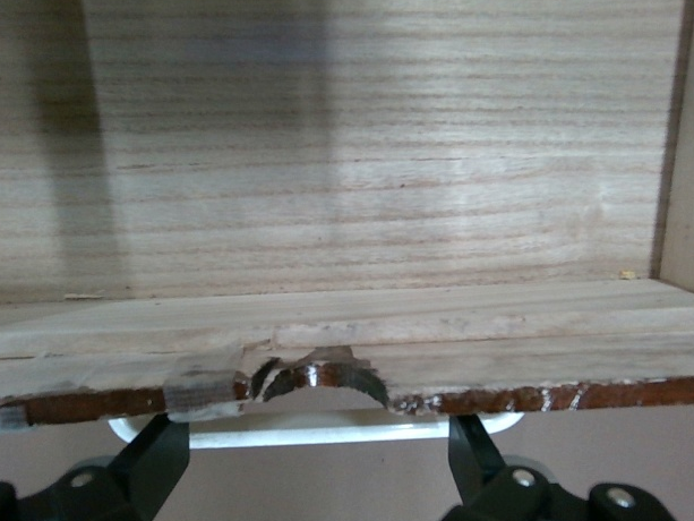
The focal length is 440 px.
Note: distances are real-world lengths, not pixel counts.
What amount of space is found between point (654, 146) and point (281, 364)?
0.17m

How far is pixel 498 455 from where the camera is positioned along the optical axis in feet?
0.38

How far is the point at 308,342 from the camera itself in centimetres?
15.5

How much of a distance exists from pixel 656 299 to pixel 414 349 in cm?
9.9

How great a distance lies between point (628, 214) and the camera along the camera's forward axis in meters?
0.19

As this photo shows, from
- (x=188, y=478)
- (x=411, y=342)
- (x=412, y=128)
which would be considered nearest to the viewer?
(x=411, y=342)

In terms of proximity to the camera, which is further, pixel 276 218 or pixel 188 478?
pixel 188 478

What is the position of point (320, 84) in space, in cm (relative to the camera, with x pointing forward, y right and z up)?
(17.4, -1.0, 7.0)

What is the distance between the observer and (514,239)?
0.616 feet

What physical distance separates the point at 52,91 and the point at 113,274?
76 mm

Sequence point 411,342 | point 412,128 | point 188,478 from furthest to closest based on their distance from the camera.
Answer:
1. point 188,478
2. point 412,128
3. point 411,342

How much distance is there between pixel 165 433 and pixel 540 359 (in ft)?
0.39

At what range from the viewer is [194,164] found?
0.18 m

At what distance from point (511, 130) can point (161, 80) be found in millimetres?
141

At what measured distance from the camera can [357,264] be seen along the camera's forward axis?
0.19m

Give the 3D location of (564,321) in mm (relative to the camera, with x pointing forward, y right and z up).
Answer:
(157, 78, -22)

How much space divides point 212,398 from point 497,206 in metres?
0.13

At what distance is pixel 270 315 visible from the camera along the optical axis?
0.540ft

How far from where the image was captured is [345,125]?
0.18 metres

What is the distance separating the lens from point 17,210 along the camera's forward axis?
0.590 ft

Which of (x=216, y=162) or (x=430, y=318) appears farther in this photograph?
(x=216, y=162)

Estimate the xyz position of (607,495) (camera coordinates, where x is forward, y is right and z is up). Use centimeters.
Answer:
(9.6, 5.8, -5.2)

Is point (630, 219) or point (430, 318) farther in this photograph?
point (630, 219)
